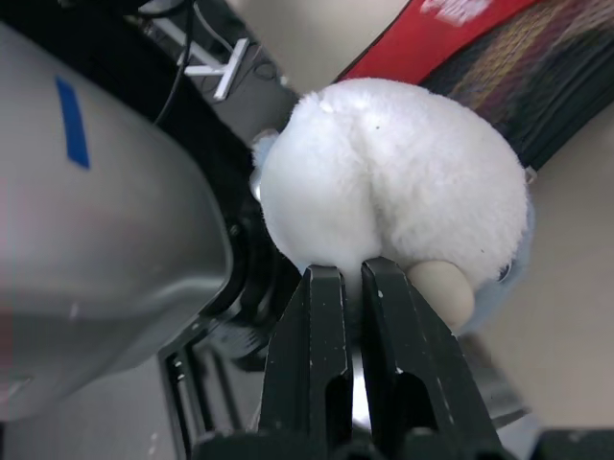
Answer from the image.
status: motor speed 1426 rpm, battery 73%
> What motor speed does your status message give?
1426 rpm
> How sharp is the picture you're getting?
It's somewhat soft, with parts of the background blurred.
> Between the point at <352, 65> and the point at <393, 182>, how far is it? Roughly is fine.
16 centimeters
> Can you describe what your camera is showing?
My dark gripper fingers are at a fluffy white object that looks like a plush toy, with a silver rounded surface on the left and red and striped fabric at the upper right.
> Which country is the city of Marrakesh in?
Marrakesh is in Morocco.
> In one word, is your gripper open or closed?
Closed
